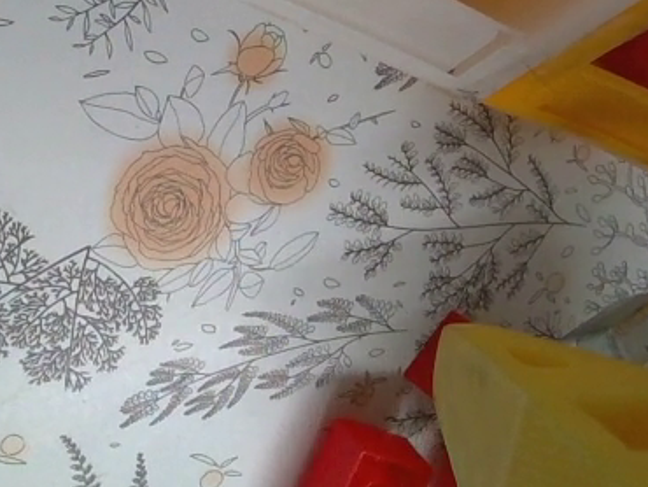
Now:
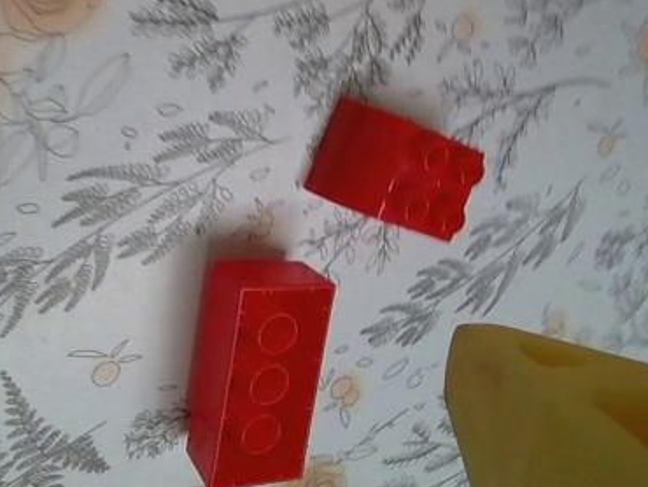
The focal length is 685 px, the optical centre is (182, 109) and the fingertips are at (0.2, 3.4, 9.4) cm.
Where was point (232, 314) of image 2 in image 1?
[343, 467]
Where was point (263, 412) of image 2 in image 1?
out of view
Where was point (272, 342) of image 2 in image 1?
out of view
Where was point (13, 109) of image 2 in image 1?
[227, 250]
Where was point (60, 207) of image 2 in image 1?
[230, 335]
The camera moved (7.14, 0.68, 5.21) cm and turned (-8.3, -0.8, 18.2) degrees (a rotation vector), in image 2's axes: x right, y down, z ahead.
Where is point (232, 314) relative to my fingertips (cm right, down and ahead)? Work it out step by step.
In image 1: (343, 467)
Lens distortion: small
With the camera's turn undone = (343, 467) rotated by (8.3, 0.8, -18.2) degrees = (427, 287)
Shift in x = 427 − 232 = 195 px
Pixels from centre = 427 − 182 = 245 px
Depth = (focal length × move right − pixels from centre × move ahead) / shift = (685 × 7.14 − 245 × 5.21) / 195 = (4890.9 − 1276.45) / 195 = 3614.45 / 195 = 18.5 cm
Right of the camera = (x − centre x) × depth / focal length = (232 − 182) × 18.5 / 685 = 1.4 cm
Down from the camera = (y − centre y) × depth / focal length = (314 − 109) × 18.5 / 685 = 5.5 cm
From the fingertips = (right, down, depth) − fingertips = (1.4, 5.5, 18.5) − (0.2, 3.4, 9.4) = (1.2, 2.1, 9.1) cm
If I closed now, would that point be between the fingertips? no
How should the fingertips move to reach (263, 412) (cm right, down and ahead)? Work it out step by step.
In image 1: out of view, so can't triangulate
Estimated depth ≈ 20.0 cm
Right of the camera = (x − centre x) × depth / focal length = (263 − 182) × 20.0 / 685 = 2.4 cm
Down from the camera = (y − centre y) × depth / focal length = (412 − 109) × 20.0 / 685 = 8.8 cm
From the fingertips = (right, down, depth) − fingertips = (2.4, 8.8, 20.0) − (0.2, 3.4, 9.4) = (2.2, 5.4, 10.6) cm
If I closed now, would that point be between the fingertips? no
